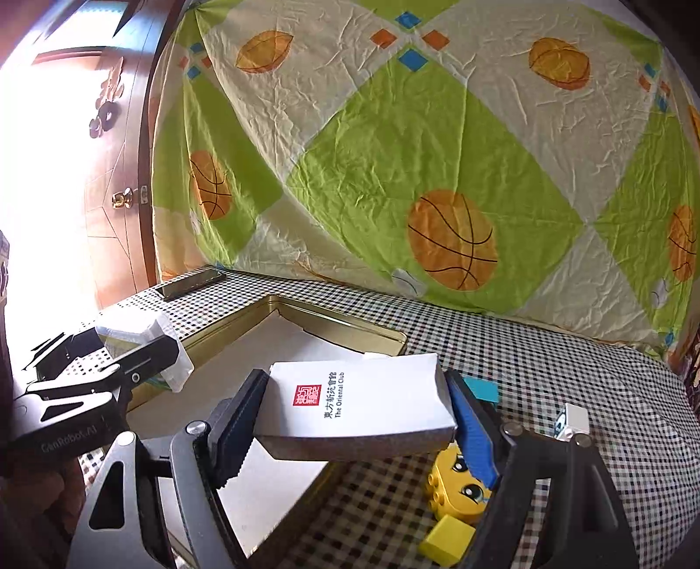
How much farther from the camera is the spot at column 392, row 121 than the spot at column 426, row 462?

Something like 6.2 inches.

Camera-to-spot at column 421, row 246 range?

Roughly 16.4 inches from the viewpoint.

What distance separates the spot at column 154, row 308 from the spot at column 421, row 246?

Roughly 19.1 inches in a straight line.

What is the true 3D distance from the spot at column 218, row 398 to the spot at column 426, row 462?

I'd say 8.0 inches.

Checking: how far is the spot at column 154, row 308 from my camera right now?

Estimated at 15.6 inches.

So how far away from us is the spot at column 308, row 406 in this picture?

It's about 3.8 inches away.

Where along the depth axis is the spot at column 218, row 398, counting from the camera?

9.1 inches.

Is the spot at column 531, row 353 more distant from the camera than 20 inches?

no

